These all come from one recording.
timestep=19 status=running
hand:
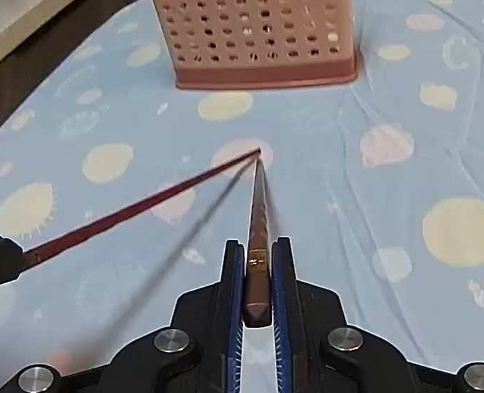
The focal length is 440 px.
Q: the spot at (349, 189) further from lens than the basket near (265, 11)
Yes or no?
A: no
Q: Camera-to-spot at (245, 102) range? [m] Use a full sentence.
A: The camera is separated from the spot at (245, 102) by 0.394 metres.
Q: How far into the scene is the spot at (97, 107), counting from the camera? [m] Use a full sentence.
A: The camera sees the spot at (97, 107) at a depth of 0.446 metres.
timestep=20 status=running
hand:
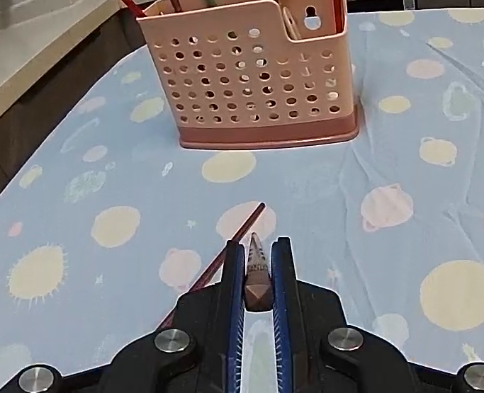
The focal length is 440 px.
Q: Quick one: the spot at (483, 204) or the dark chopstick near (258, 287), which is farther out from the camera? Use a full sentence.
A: From the camera's viewpoint, the farther of the dark chopstick near (258, 287) and the spot at (483, 204) is the spot at (483, 204).
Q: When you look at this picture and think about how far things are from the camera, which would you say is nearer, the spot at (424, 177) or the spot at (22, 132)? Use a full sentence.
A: Of the spot at (22, 132) and the spot at (424, 177), the one nearer the lens is the spot at (424, 177).
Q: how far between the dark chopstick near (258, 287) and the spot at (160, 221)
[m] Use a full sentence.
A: The direct distance between the dark chopstick near (258, 287) and the spot at (160, 221) works out to 0.273 metres.
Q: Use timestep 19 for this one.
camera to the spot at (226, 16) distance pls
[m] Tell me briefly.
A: The spot at (226, 16) is at a depth of 0.368 metres.
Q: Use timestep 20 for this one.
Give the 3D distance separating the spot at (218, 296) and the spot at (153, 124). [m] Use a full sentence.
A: Measured in 3D, the distance from the spot at (218, 296) to the spot at (153, 124) is 0.432 metres.
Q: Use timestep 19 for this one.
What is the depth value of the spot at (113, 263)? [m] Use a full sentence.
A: Seen from the camera, the spot at (113, 263) lies at a depth of 0.291 metres.
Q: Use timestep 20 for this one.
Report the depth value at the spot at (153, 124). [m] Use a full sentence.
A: Looking through the camera, the spot at (153, 124) is about 0.507 metres away.
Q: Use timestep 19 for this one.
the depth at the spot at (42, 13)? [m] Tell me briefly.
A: The camera depth at the spot at (42, 13) is 0.688 metres.
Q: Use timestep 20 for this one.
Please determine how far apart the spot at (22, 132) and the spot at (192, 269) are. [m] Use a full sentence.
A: Between the spot at (22, 132) and the spot at (192, 269), the distance is 0.521 metres.
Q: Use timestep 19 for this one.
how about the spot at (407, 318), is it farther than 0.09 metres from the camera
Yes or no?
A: yes
